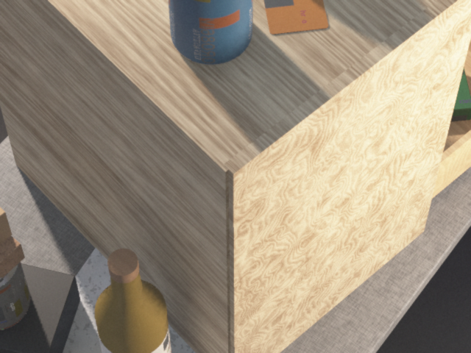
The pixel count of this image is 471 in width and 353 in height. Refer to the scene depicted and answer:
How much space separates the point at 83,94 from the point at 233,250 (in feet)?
0.718

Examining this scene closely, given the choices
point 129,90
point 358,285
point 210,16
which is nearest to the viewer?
point 210,16

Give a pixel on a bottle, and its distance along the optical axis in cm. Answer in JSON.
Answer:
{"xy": [131, 310], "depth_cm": 144.2}

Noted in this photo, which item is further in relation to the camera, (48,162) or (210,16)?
(48,162)

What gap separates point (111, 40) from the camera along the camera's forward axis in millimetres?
1283

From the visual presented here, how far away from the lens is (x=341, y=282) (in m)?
1.648

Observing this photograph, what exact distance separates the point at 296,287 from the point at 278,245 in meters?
0.141

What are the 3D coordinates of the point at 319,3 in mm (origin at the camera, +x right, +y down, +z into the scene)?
(77, -159, 1302)

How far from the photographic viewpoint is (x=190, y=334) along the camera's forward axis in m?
1.635

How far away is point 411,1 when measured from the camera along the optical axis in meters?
1.304

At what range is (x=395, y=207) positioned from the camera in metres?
1.601

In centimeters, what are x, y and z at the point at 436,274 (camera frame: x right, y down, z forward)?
(34.4, 16.9, 243.7)

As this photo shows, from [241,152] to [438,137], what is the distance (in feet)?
1.259

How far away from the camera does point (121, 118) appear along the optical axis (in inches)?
53.00

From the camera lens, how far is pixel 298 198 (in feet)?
4.473

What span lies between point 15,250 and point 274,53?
0.398m

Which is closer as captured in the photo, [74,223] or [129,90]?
[129,90]

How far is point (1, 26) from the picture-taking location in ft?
4.838
